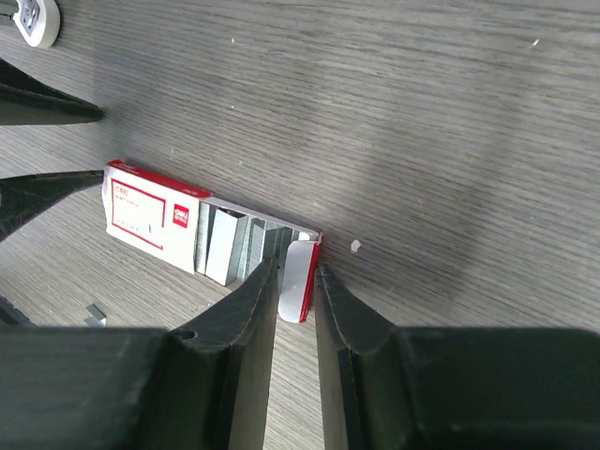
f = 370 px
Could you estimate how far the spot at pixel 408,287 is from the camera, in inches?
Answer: 5.3
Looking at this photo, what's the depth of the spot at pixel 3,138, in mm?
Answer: 262
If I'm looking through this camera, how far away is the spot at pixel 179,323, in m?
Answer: 0.209
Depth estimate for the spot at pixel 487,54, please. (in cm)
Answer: 10.7
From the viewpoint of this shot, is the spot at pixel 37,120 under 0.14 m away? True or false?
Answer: false
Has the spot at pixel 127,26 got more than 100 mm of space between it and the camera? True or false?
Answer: true
